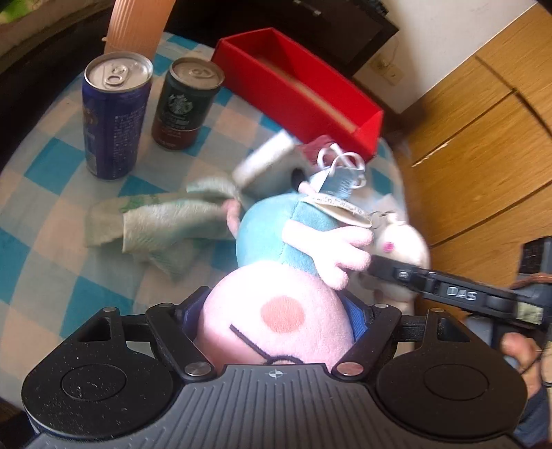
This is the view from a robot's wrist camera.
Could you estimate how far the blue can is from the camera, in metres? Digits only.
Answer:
0.139
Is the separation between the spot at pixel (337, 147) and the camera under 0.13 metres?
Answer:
No.
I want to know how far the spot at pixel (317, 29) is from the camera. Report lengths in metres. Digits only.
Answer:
0.609
